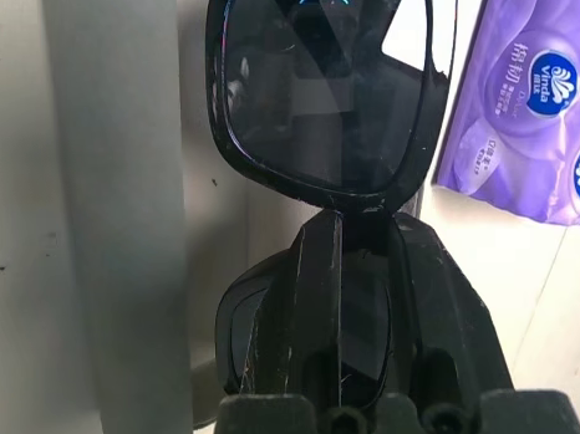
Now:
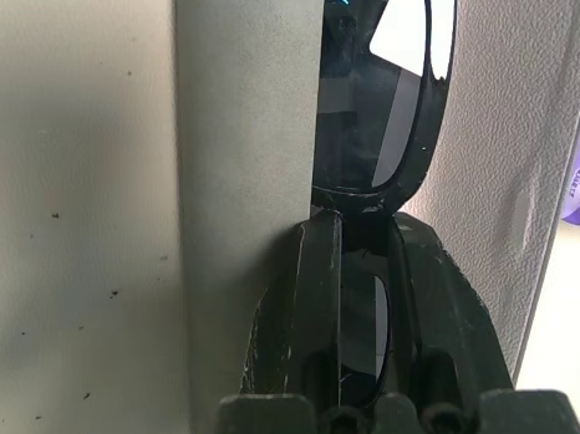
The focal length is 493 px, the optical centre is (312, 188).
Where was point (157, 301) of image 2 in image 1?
[49, 276]
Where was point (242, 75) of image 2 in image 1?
[104, 58]
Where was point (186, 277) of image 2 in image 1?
[77, 253]
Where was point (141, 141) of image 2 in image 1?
[17, 123]
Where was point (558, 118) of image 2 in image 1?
hidden
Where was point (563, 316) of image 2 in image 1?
[493, 292]
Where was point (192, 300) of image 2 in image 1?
[84, 274]
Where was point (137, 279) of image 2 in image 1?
[25, 255]
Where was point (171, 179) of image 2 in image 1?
[52, 159]
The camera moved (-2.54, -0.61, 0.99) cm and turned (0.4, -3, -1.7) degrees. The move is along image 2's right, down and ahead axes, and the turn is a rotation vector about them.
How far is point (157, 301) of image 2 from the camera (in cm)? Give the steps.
Match in image 1: (49, 276)
Lens distortion: small
Without the rotation = (49, 276) rotated by (-0.4, 3, 1.7) degrees = (79, 270)
Parallax in x = 79 - 157 = -78 px
Pixels from centre = 79 - 312 = -233 px
Depth = (focal length * move right - pixels from centre * move ahead) / parallax = (493 * (-2.54) - (-233) * 0.99) / (-78) = (-1252.22 - (-230.67)) / (-78) = -1021.55 / (-78) = 13.1 cm
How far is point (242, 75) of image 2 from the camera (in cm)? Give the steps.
Match in image 1: (104, 58)
Lens distortion: small
Without the rotation = (104, 58) rotated by (-0.4, 3, 1.7) degrees = (138, 59)
Parallax in x = 138 - 242 = -104 px
Pixels from centre = 138 - 312 = -174 px
Depth = (focal length * move right - pixels from centre * move ahead) / parallax = (493 * (-2.54) - (-174) * 0.99) / (-104) = (-1252.22 - (-172.26)) / (-104) = -1079.96 / (-104) = 10.4 cm
